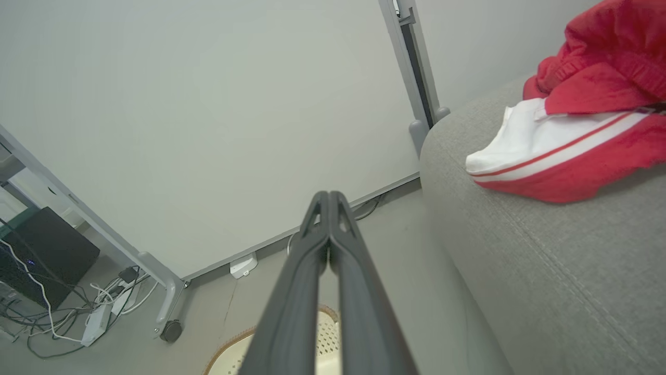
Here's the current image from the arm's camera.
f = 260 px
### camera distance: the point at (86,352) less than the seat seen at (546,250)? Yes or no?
No.

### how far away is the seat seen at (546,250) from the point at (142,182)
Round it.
approx 0.87m

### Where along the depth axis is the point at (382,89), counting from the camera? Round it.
The depth is 0.65m.

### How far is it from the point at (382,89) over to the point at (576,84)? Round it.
It comes to 0.47m.

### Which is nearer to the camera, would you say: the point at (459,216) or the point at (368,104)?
Looks like the point at (459,216).

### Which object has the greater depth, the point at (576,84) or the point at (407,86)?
The point at (407,86) lies farther out.

